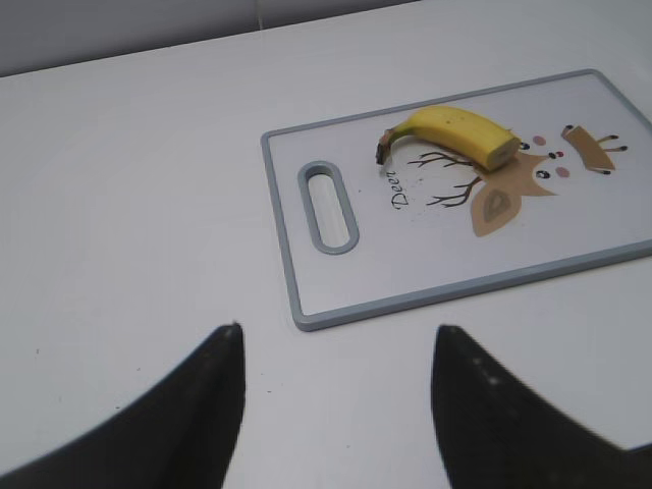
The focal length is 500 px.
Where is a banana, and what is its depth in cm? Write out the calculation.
Position in the image: (467, 132)
Endpoints: (384, 133), (520, 141)
Apparent size = √((520 − 384)² + (141 − 133)²) = 136 px
Actual size ≈ 11.8 cm
Depth = focal length × actual size / apparent size = 500 × 11.8 / 136 = 43.4 cm
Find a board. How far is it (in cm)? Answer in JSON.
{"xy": [572, 213], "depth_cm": 41.6}
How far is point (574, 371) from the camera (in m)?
0.339
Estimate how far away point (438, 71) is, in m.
0.562
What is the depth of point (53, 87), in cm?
60.7
